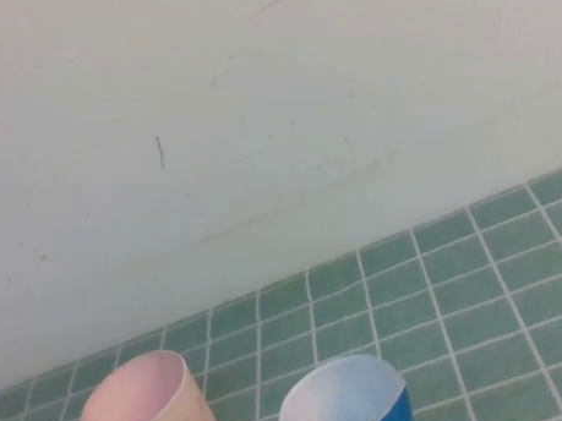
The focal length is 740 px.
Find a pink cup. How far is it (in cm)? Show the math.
Position in the image: (149, 400)
Edge pixels: (86, 404), (210, 409)
Size in the image = sqrt((210 - 86)^2 + (409 - 404)^2) = 124 px
True size ≈ 8.1 cm
Depth = focal length * true size / size in the image = 740 * 8.1 / 124 = 48.3 cm
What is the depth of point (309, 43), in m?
0.49
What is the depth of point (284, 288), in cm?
58.5
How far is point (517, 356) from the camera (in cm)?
42.8
